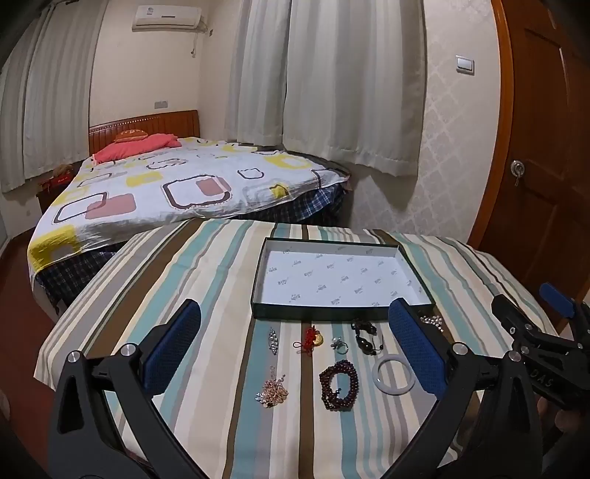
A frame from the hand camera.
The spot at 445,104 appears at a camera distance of 0.710 m.
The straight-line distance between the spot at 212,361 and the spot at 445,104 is 1.179 m.
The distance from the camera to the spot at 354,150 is 1.089 m.
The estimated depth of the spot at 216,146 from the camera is 1.747 m.
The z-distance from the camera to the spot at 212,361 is 0.271 m.
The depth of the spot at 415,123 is 0.818 m.
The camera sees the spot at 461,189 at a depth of 0.803 m.
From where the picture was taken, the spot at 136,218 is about 0.575 m away.
